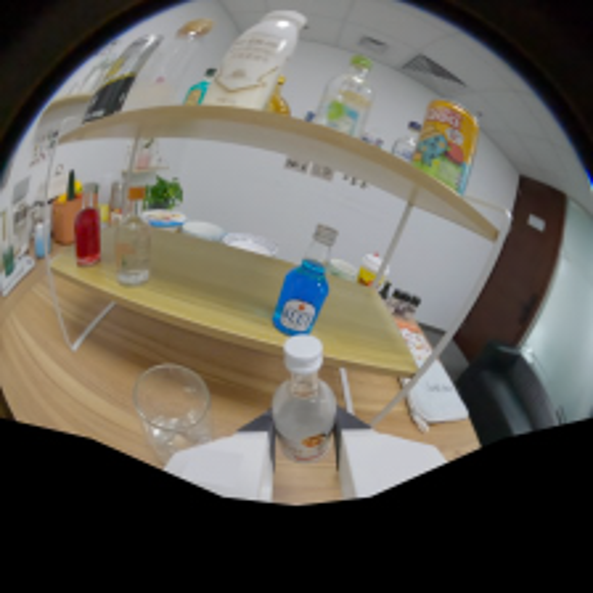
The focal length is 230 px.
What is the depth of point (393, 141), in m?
1.52
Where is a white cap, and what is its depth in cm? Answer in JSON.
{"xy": [305, 364], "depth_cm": 9.1}
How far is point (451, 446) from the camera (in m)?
0.30
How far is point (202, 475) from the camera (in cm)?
5.6
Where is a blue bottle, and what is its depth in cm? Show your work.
Pixel: (305, 289)
Edge pixels: (286, 333), (331, 228)
Size in the image = sqrt((331 - 286)**2 + (333 - 228)**2) = 114 px
True size ~ 9.8 cm
Depth = focal length * true size / size in the image = 230 * 9.8 / 114 = 19.8 cm
